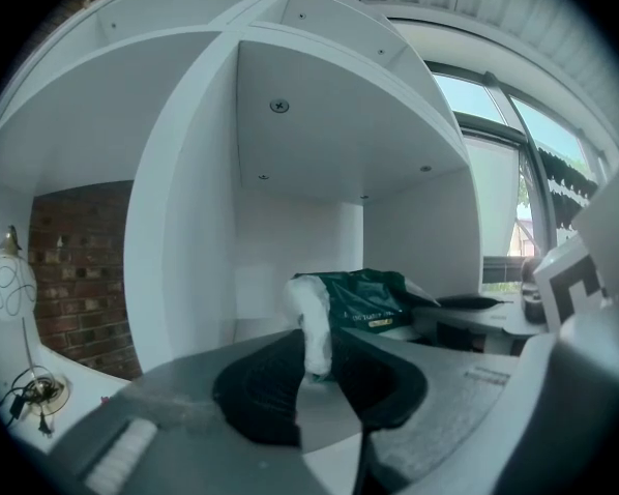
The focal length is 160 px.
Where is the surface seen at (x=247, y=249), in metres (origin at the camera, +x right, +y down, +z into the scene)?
(-0.140, 0.004, 0.342)

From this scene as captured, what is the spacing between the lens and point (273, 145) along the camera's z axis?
0.469 ft

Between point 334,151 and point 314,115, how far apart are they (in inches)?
2.13

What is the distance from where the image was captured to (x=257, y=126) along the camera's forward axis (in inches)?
4.53

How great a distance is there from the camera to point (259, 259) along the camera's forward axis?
355 millimetres

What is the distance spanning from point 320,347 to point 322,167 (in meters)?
0.193

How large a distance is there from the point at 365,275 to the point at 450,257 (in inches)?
5.03

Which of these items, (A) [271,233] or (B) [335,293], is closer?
(B) [335,293]

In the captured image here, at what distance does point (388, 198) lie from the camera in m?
0.263

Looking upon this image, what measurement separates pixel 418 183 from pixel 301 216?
25.5cm

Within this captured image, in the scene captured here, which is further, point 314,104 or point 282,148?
point 282,148

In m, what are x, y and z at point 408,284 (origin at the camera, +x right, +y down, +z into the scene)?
(0.103, 0.038, 0.145)

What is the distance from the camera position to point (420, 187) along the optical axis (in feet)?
0.659

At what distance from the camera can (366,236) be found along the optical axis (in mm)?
322

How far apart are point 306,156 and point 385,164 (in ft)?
0.311

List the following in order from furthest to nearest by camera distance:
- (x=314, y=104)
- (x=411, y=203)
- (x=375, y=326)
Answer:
1. (x=411, y=203)
2. (x=375, y=326)
3. (x=314, y=104)

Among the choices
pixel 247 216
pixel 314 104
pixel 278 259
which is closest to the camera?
pixel 314 104

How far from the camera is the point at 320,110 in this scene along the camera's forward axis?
99 millimetres

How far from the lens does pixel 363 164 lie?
17.1cm

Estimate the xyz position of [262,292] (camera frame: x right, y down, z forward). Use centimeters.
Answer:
(-11.6, 11.1, 36.8)

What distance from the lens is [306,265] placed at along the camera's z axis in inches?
15.67

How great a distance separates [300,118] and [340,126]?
3.5 centimetres
